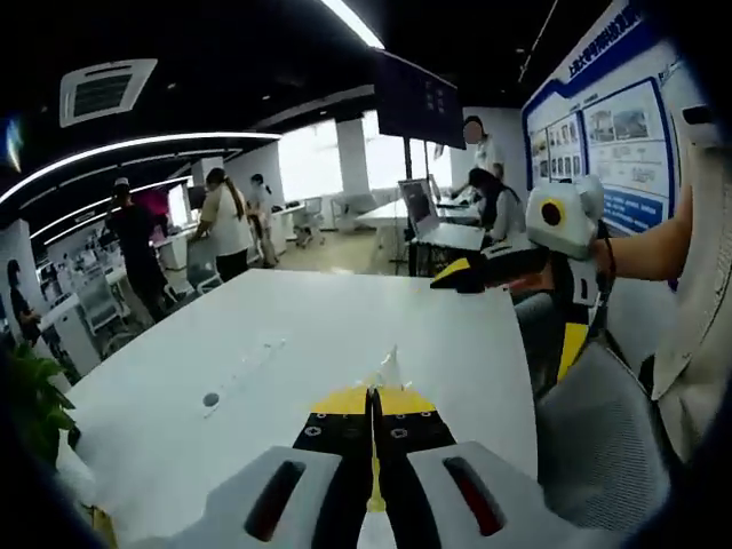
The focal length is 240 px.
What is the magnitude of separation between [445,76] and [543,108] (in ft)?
5.070

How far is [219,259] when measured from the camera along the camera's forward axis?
1.853 metres

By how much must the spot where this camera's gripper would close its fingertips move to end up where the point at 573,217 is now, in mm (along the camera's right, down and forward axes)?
(182, -100, 29)

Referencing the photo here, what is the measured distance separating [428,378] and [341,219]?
478.9 cm

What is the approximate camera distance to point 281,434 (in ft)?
1.046

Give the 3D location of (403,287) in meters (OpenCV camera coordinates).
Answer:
(0.109, 0.044, 0.805)

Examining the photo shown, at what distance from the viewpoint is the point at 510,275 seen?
0.728 feet

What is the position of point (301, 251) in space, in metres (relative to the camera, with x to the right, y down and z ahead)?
(-1.301, -0.440, 4.418)

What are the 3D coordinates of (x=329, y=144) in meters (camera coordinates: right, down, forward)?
(-0.896, -2.862, 4.752)

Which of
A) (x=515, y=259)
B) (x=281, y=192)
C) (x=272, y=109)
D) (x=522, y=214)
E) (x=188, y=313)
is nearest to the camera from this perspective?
(x=515, y=259)

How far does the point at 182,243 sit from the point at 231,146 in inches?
109.46

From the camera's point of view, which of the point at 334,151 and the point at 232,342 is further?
the point at 334,151

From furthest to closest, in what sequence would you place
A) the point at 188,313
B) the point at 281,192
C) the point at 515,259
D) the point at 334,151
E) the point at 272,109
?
the point at 281,192, the point at 334,151, the point at 272,109, the point at 188,313, the point at 515,259

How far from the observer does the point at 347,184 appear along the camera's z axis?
4945 millimetres

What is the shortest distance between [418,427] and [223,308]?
35.53 inches

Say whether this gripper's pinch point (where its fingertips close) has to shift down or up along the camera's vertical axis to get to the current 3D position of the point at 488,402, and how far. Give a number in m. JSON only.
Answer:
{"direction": "down", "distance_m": 0.170}

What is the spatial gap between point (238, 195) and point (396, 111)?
180.1 centimetres

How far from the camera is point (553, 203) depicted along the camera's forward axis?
0.166 meters

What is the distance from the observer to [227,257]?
1886 millimetres

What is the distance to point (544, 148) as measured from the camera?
7.990 ft

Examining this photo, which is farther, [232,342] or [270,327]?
[270,327]

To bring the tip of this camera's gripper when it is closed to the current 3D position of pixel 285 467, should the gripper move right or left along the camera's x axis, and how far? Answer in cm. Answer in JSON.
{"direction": "left", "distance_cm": 2.0}

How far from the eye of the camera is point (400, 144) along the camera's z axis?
4.356 meters

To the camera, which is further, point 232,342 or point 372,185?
point 372,185

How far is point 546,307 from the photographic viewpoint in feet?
2.935

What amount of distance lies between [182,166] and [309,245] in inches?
184.87

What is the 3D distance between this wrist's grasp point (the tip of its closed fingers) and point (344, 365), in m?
0.385
